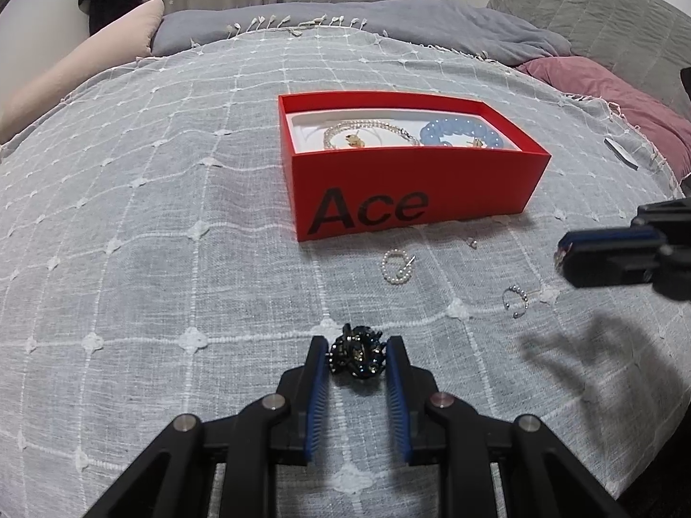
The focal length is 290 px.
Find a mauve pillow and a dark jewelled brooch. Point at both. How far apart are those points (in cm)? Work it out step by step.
Mauve pillow: pixel (547, 69), depth ≈ 61.3 cm
Dark jewelled brooch: pixel (358, 349), depth ≈ 11.6 cm
Difference across the image ≈ 90.9 cm
Depth difference = 61.3 - 11.6 = 49.7 cm
Distance = √(difference across the image² + depth difference²) = √(90.9² + 49.7²) = 103.6 cm
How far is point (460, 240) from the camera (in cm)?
18.2
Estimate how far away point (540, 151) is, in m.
0.172
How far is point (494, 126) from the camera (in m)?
0.209
